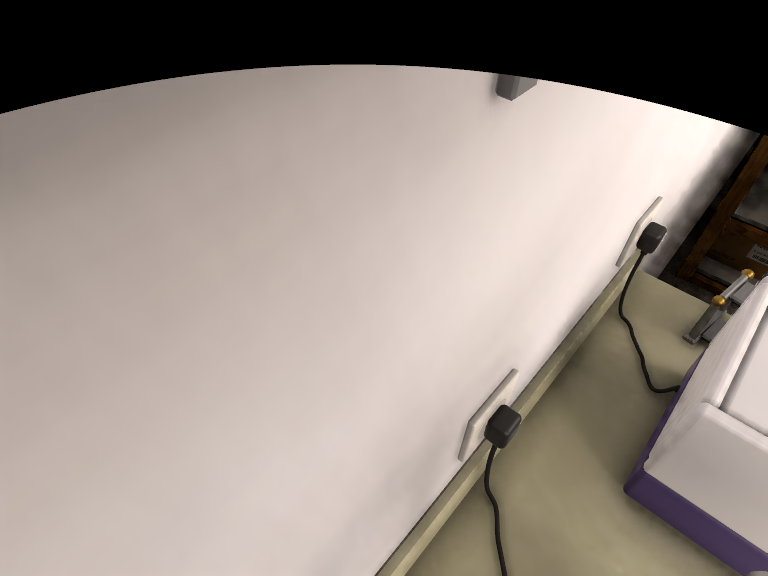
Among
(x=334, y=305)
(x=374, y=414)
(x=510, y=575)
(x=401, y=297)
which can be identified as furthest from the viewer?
(x=510, y=575)

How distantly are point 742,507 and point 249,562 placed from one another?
523 millimetres

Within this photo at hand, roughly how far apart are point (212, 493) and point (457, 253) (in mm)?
146

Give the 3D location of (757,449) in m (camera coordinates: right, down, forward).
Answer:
(0.346, 0.149, 0.468)

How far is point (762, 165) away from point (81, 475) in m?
2.131

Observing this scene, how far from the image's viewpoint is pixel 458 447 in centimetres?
51.8

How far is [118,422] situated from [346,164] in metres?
0.090

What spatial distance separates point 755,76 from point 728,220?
2.261 m

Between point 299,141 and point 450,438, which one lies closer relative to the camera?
point 299,141

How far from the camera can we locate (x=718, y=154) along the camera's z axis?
4.043ft

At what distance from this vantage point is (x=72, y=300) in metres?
0.099

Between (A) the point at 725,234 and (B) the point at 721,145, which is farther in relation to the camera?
(A) the point at 725,234

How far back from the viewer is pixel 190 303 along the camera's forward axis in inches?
4.89

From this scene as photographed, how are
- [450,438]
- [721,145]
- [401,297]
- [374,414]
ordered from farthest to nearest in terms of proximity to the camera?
[721,145]
[450,438]
[374,414]
[401,297]

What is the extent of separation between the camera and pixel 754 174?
173.7 centimetres

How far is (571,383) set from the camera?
761 millimetres

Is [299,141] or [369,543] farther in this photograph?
[369,543]

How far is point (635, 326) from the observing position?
2.751 ft

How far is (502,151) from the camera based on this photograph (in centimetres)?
22.3

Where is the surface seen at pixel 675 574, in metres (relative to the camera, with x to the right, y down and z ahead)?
(0.338, 0.333, 0.587)

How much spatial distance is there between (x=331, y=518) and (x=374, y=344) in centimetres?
14.3

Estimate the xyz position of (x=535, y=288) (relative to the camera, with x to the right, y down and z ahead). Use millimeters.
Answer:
(125, 0, 416)

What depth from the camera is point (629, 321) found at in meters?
0.846
